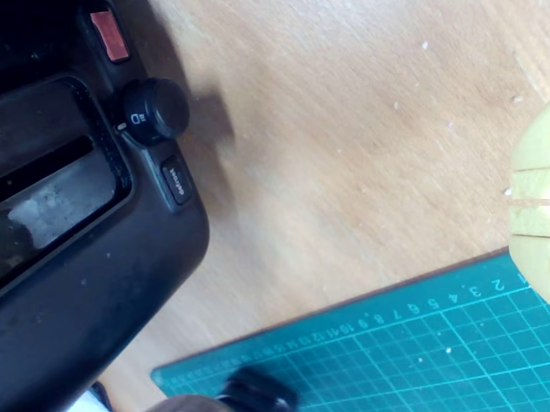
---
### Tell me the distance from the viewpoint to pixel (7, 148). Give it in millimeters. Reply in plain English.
It's roughly 177 mm from the lens.

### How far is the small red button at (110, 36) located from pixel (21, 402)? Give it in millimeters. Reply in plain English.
It's about 169 mm.

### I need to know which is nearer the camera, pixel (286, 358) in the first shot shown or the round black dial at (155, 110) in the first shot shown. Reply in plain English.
The round black dial at (155, 110) in the first shot shown is closer.

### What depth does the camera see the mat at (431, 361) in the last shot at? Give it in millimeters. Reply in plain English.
Roughly 313 mm.

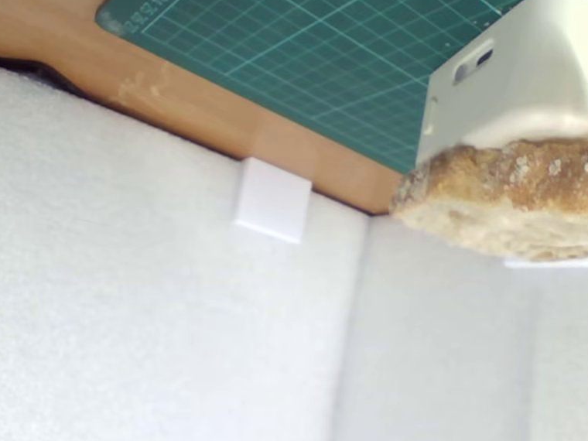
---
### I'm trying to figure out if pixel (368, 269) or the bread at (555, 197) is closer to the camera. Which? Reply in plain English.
Closer: the bread at (555, 197)

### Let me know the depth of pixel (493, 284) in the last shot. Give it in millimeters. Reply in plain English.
463 mm or so.

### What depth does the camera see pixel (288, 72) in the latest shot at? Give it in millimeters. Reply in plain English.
Roughly 345 mm from the viewpoint.

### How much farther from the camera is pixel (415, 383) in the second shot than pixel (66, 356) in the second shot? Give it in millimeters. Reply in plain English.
I'd say 71 mm.

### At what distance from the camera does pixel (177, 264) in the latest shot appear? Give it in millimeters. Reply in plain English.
The depth is 471 mm.

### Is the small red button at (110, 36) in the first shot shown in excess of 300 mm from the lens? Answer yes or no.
no

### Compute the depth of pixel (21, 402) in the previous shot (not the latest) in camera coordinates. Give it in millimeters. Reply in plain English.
It's 168 mm away.

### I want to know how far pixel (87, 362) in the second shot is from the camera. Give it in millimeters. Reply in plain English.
About 432 mm.

